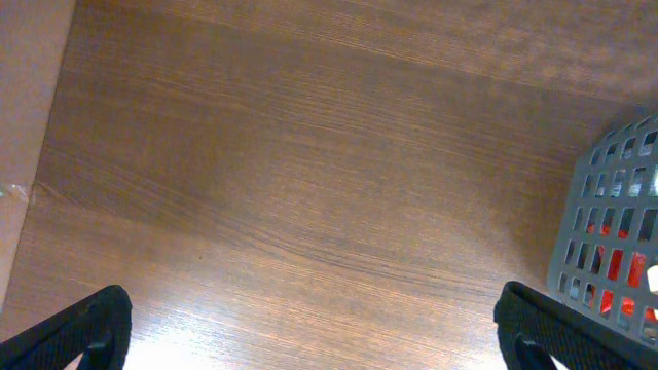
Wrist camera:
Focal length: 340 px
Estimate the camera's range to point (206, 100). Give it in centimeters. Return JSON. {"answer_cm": 43.4}
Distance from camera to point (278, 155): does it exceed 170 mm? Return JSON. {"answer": true}
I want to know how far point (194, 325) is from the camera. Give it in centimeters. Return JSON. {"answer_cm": 42.4}
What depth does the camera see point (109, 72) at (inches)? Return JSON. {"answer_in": 17.6}
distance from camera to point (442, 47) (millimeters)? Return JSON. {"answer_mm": 413}
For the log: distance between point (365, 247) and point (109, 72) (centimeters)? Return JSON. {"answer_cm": 41.2}
